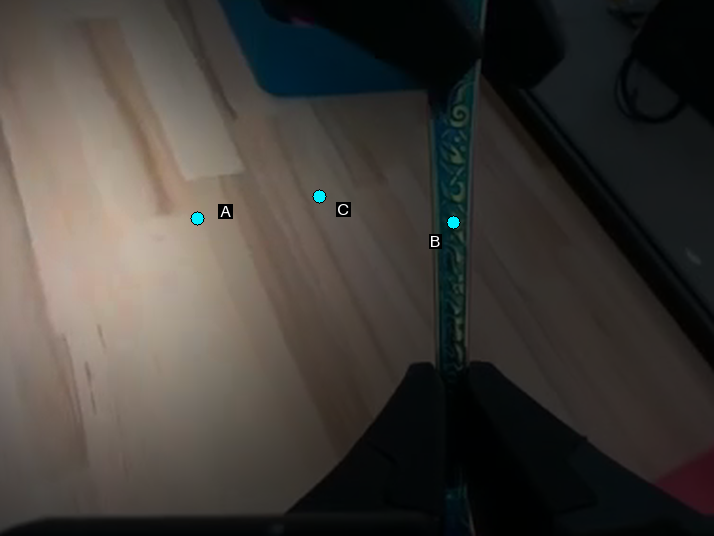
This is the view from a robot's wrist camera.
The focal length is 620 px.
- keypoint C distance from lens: 17 inches
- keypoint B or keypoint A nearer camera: keypoint B
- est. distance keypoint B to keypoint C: 13 inches
